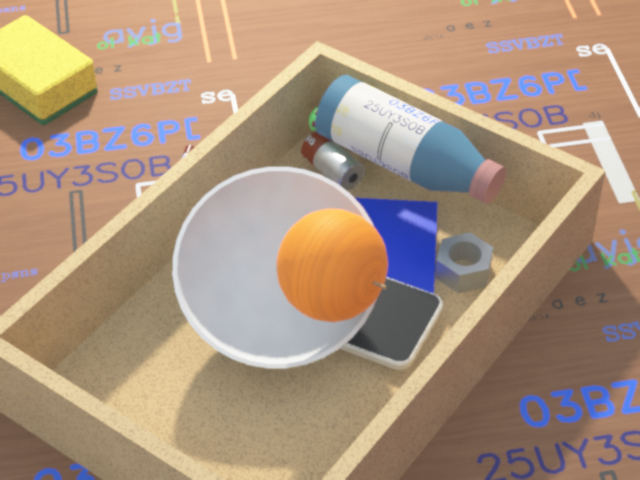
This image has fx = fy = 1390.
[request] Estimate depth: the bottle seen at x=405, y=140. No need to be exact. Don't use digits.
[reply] Forty inches
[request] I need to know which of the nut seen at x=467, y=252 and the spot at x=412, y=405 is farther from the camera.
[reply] The nut seen at x=467, y=252
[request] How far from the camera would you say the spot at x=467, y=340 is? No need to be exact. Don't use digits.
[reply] Thirty-six inches
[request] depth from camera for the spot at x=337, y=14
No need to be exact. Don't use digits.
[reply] Fifty inches
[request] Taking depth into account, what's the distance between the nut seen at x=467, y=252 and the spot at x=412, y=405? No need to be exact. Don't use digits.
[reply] Eight inches
